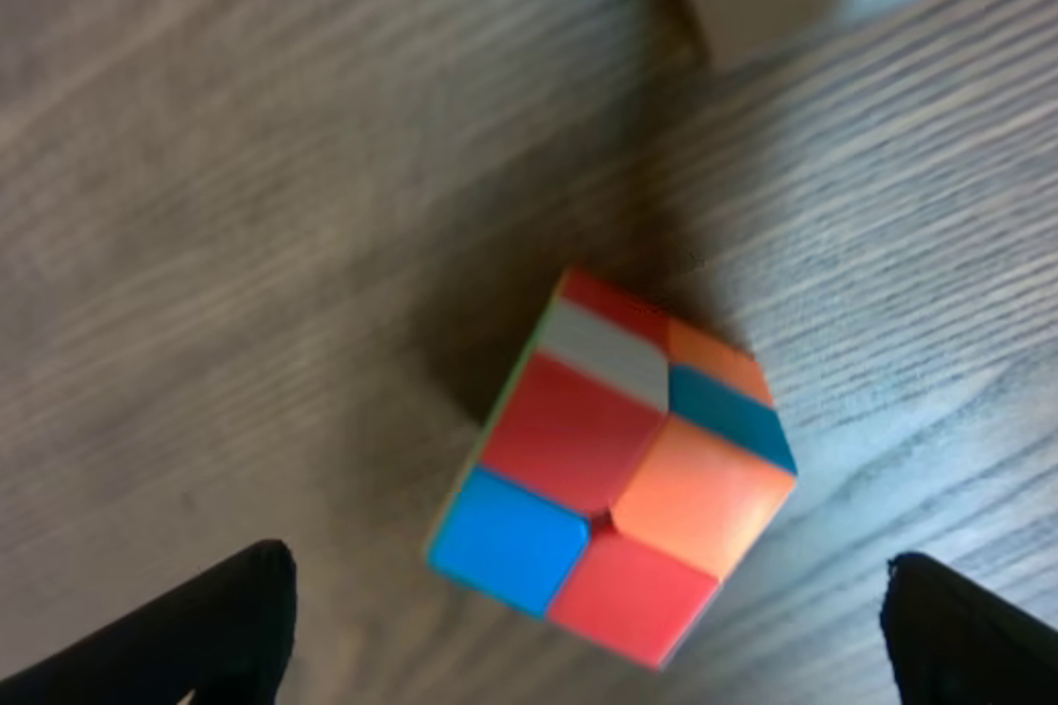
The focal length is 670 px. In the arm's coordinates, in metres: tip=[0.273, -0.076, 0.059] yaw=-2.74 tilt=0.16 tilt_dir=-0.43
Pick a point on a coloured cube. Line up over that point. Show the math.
Coloured cube: at (617, 499)
Where the gripper would land: (601, 501)
Gap right in the image ≈ 0.003 m
Gap up in the image ≈ 0.001 m
Image right, in the arm's axes = (cos(yaw), sin(yaw)) = (cos(-2.74), sin(-2.74)) = (-0.920, -0.391)
Image up, in the arm's axes = (-sin(yaw), cos(yaw)) = (0.391, -0.920)
Move = gap right × image right + gap up × image up = 0.003 × (-0.920, -0.391) + 0.001 × (0.391, -0.920) = (-0.002, -0.002) m
Target = tip + move = (0.273, -0.076) + (-0.002, -0.002) = (0.271, -0.078) m
Distance to move = √((-0.002)² + (-0.002)²) = 0.003 m
Lined up to begin with (within 0.02 m)? 0.003 < 0.02, so yes
